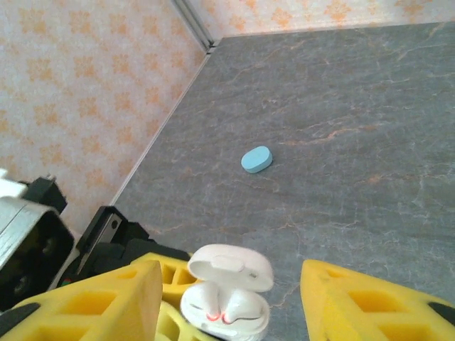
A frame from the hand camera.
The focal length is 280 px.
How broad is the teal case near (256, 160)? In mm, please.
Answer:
59 mm.
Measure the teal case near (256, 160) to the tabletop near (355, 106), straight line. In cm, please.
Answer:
20.6 cm.
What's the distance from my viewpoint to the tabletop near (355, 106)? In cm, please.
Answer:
50.6 cm.
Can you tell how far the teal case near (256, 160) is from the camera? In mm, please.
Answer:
523 mm.
